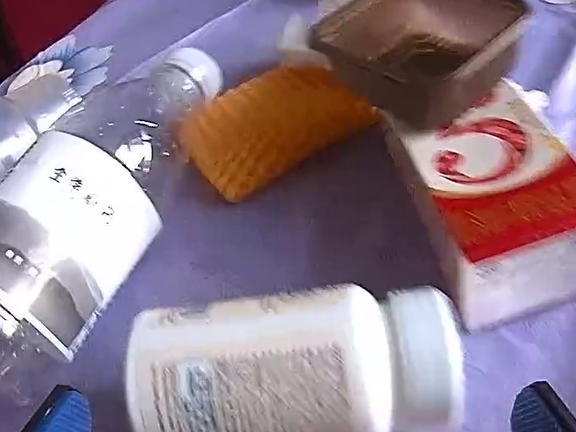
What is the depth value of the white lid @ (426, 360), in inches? around 4.7 in
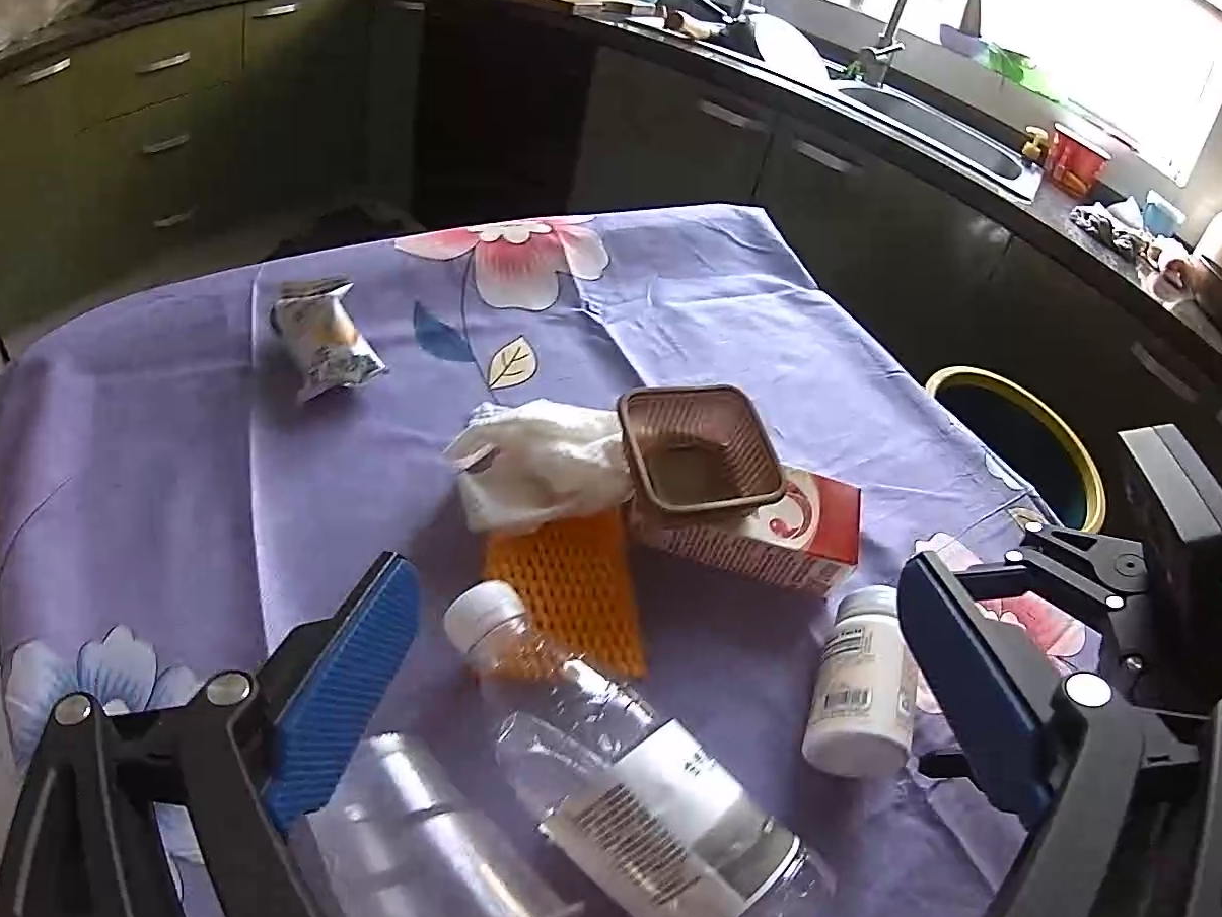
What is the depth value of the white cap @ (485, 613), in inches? around 8.6 in
